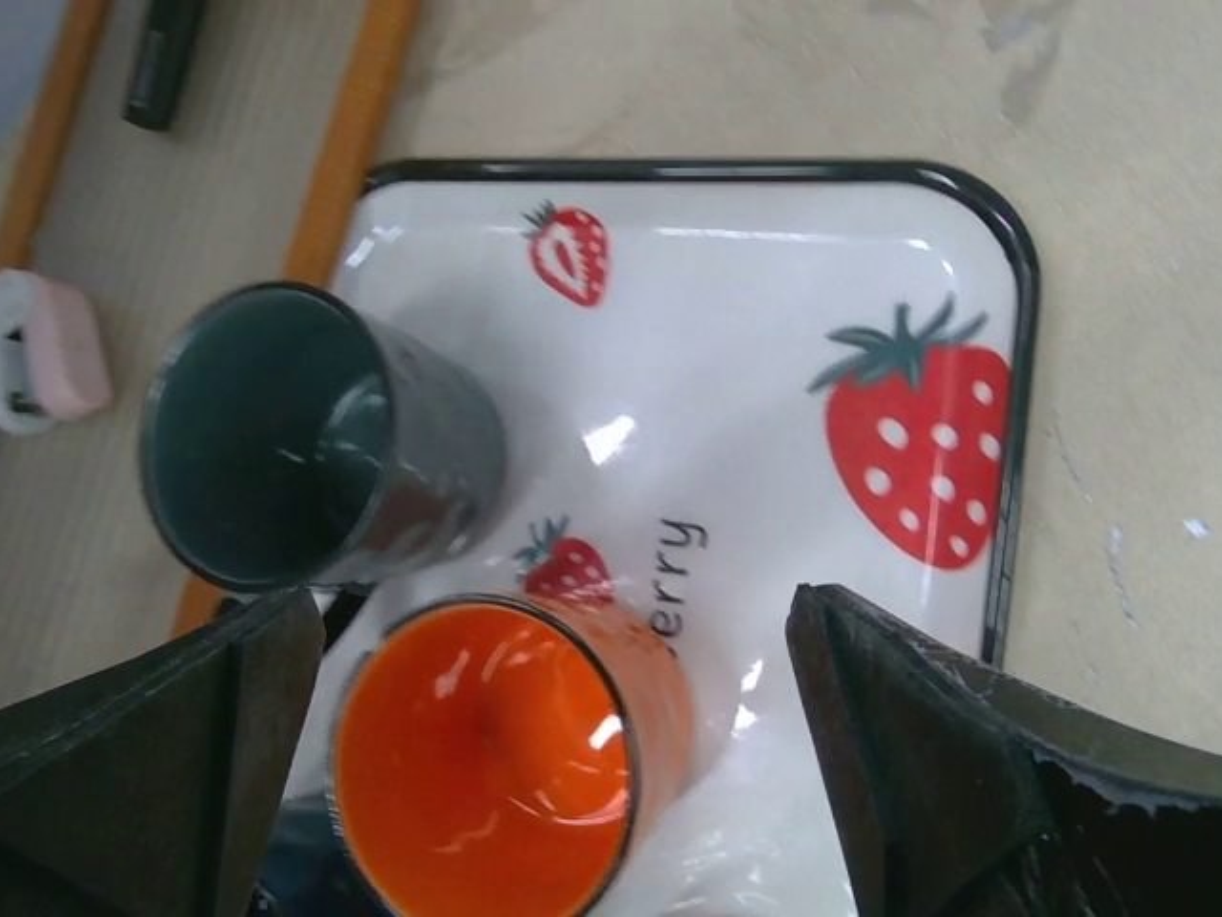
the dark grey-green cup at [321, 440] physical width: 11.4cm
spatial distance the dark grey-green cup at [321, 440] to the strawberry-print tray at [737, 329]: 16.5cm
